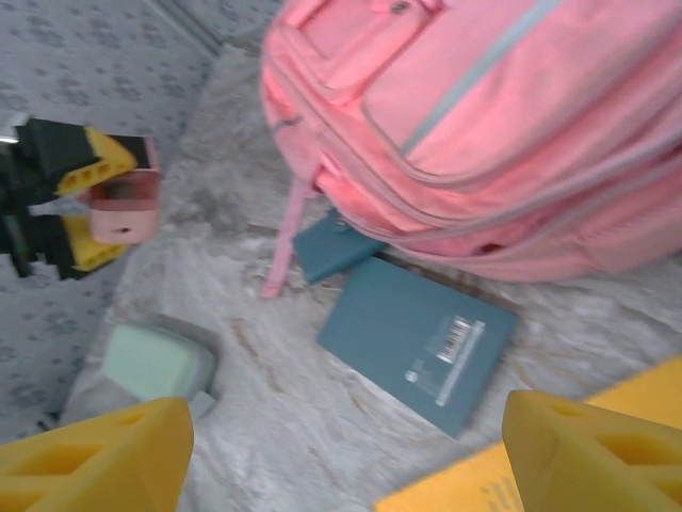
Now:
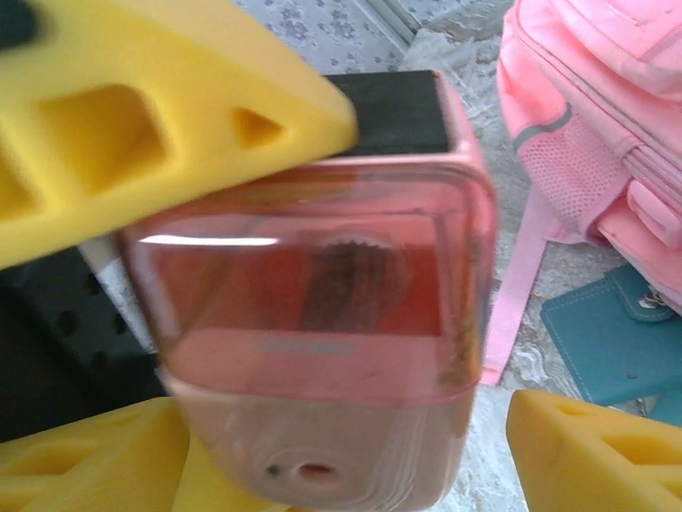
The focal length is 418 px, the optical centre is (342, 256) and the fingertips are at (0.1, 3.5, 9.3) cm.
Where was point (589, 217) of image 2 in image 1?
[311, 176]
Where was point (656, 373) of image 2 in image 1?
[339, 256]
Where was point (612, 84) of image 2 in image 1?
[312, 95]
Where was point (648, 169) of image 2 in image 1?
[326, 144]
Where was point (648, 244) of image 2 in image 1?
[334, 188]
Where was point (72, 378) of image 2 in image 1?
out of view
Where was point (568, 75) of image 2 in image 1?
[293, 89]
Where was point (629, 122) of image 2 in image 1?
[317, 117]
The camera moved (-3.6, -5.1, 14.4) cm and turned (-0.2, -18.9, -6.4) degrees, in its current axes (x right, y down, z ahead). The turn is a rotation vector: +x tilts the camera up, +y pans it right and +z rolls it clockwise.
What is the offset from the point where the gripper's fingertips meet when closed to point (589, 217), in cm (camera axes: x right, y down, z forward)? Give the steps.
Match in image 1: (311, 176)
Lens distortion: small
Corrected for the turn = (311, 176) rotated by (0.2, 18.9, 6.4) degrees = (461, 177)
Shift in x = 461 − 589 = -128 px
Pixels from centre = 461 − 342 = 119 px
Depth = (focal length × move right − pixels from centre × move ahead) ÷ shift = (418 × (-3.6) − 119 × 14.4) ÷ (-128) = (-1504.8 − 1713.6) ÷ (-128) = -3218.4 ÷ (-128) = 25.1 cm
Right of the camera ≈ 15.0 cm
Down from the camera ≈ -2.4 cm
From the fingertips = (right, down, depth) − fingertips = (15.0, -2.4, 25.1) − (0.1, 3.5, 9.3) = (14.9, -5.9, 15.8) cm
Between the fingers? no
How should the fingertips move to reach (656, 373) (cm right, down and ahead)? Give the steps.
Match in image 1: (339, 256)
Lens distortion: small
Corrected for the turn = (339, 256) rotated by (0.2, 18.9, 6.4) degrees = (482, 262)
Shift in x = 482 − 656 = -174 px
Pixels from centre = 482 − 342 = 140 px
Depth = (focal length × move right − pixels from centre × move ahead) ÷ shift = (418 × (-3.6) − 140 × 14.4) ÷ (-174) = (-1504.8 − 2016) ÷ (-174) = -3520.8 ÷ (-174) = 20.2 cm
Right of the camera ≈ 15.4 cm
Down from the camera ≈ 5.8 cm
From the fingertips = (right, down, depth) − fingertips = (15.4, 5.8, 20.2) − (0.1, 3.5, 9.3) = (15.3, 2.3, 10.9) cm
Between the fingers? no
